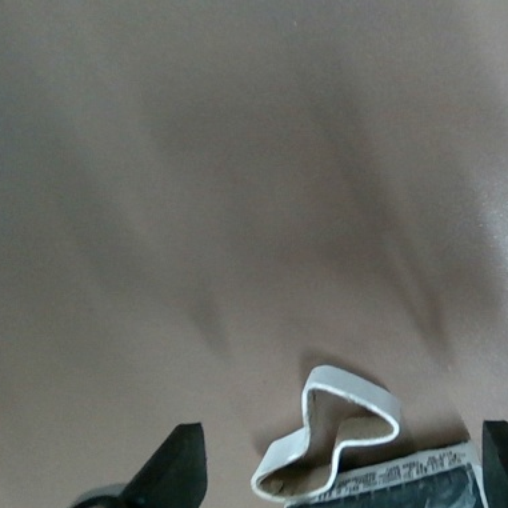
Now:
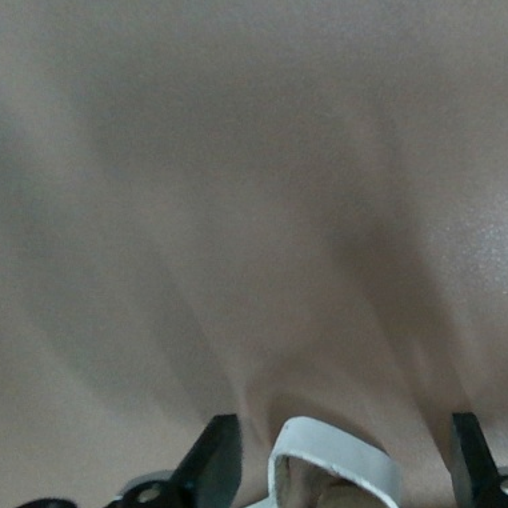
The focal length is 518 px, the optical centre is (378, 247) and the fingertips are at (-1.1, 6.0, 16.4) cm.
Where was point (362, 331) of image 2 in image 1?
[368, 298]
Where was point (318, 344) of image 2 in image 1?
[335, 310]
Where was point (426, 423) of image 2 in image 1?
[419, 367]
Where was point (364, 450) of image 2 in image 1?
[372, 388]
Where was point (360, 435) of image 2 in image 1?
[369, 378]
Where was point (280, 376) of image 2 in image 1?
[307, 335]
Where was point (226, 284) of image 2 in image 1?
[263, 263]
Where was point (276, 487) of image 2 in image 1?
[308, 413]
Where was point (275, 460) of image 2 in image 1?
[307, 394]
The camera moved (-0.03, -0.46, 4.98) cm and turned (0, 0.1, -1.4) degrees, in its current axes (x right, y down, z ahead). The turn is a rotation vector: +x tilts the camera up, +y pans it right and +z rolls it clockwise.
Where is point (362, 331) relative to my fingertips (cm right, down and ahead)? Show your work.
Match in image 1: (368, 298)
Lens distortion: small
With the camera's turn undone = (368, 298) rotated by (0, -0.1, 1.4) degrees = (366, 298)
Shift in y = 298 - 331 = -33 px
Pixels from centre = 298 - 247 = 51 px
Depth = (focal length * move down - pixels from centre * move ahead) / shift = (518 * (-0.46) - 51 * 4.98) / (-33) = (-238.28 - 253.98) / (-33) = -492.26 / (-33) = 14.9 cm
Right of the camera = (x - centre x) * depth / focal length = (362 - 378) * 14.9 / 518 = -0.5 cm
Down from the camera = (y - centre y) * depth / focal length = (331 - 247) * 14.9 / 518 = 2.4 cm
From the fingertips = (right, down, depth) - fingertips = (-0.5, 2.4, 14.9) - (-1.1, 6.0, 16.4) = (0.6, -3.6, -1.5) cm
Would closing now pinch that exact spot? no
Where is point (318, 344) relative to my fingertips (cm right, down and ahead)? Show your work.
Match in image 1: (335, 310)
Lens distortion: small
With the camera's turn undone = (335, 310) rotated by (0, -0.1, 1.4) degrees = (333, 309)
Shift in y = 309 - 344 = -35 px
Pixels from centre = 309 - 247 = 62 px
Depth = (focal length * move down - pixels from centre * move ahead) / shift = (518 * (-0.46) - 62 * 4.98) / (-35) = (-238.28 - 308.76) / (-35) = -547.04 / (-35) = 15.6 cm
Right of the camera = (x - centre x) * depth / focal length = (318 - 378) * 15.6 / 518 = -1.8 cm
Down from the camera = (y - centre y) * depth / focal length = (344 - 247) * 15.6 / 518 = 2.9 cm
From the fingertips = (right, down, depth) - fingertips = (-1.8, 2.9, 15.6) - (-1.1, 6.0, 16.4) = (-0.7, -3.1, -0.8) cm
Would closing now pinch that exact spot? no
